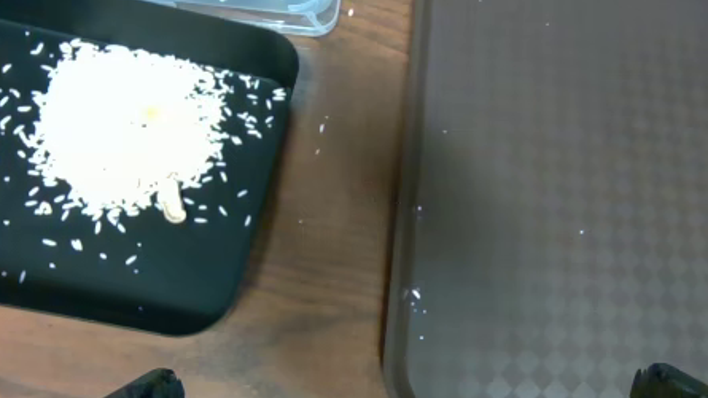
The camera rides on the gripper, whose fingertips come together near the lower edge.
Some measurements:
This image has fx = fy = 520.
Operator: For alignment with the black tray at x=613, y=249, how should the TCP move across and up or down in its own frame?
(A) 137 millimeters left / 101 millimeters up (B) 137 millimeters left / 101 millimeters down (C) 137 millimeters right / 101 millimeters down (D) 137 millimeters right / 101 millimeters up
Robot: (C)
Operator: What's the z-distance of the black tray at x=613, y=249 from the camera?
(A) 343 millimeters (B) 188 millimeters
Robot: (A)
